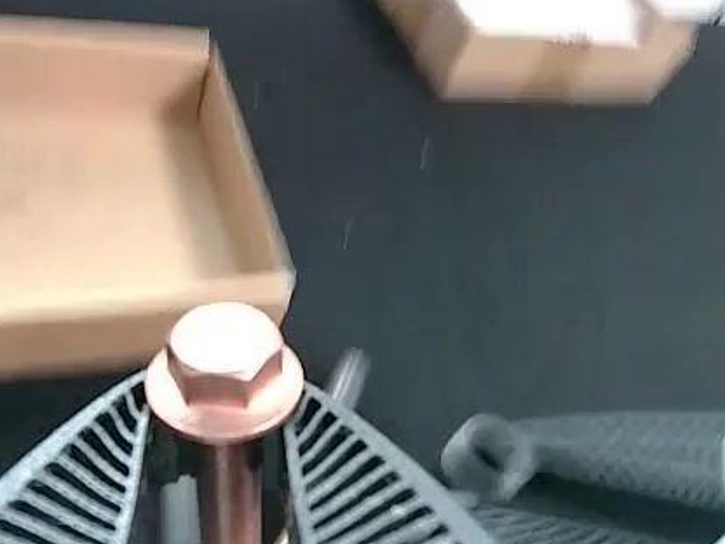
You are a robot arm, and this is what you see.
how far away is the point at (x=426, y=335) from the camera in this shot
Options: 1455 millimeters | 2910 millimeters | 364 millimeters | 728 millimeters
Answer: 364 millimeters
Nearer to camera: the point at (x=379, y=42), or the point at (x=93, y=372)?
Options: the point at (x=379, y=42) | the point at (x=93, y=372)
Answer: the point at (x=93, y=372)
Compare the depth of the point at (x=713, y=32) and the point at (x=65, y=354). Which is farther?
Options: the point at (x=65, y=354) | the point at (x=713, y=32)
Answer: the point at (x=713, y=32)
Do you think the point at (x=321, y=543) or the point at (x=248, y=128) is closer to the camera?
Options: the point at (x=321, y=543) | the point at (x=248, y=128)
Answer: the point at (x=321, y=543)
